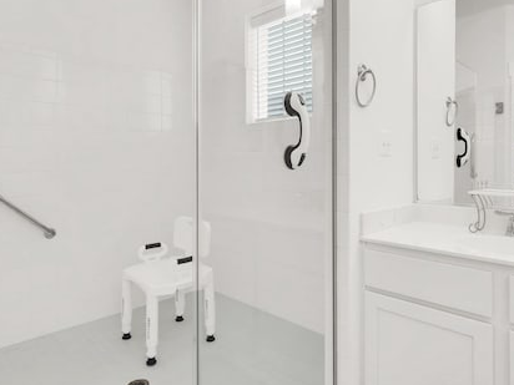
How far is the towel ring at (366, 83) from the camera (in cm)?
161.9
